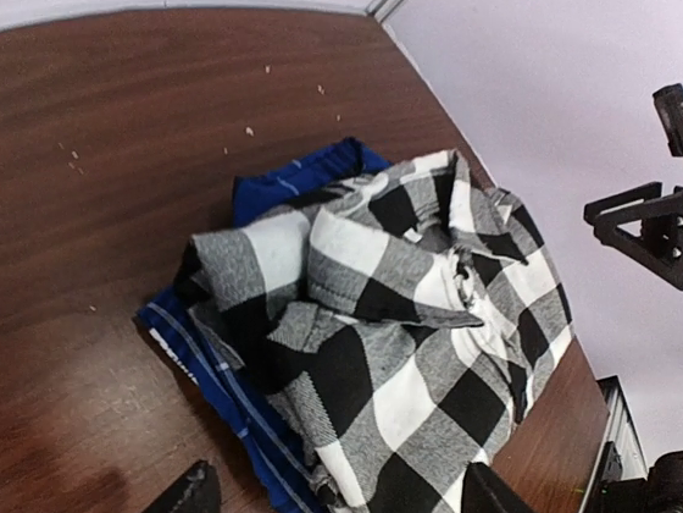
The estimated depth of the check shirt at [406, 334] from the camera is 8.1 in.
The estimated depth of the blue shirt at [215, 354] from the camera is 7.4 in.
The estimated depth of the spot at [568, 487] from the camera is 14.9 in.
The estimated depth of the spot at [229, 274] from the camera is 6.4 in.
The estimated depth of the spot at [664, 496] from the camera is 12.4 in.
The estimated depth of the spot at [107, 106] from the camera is 9.5 in.
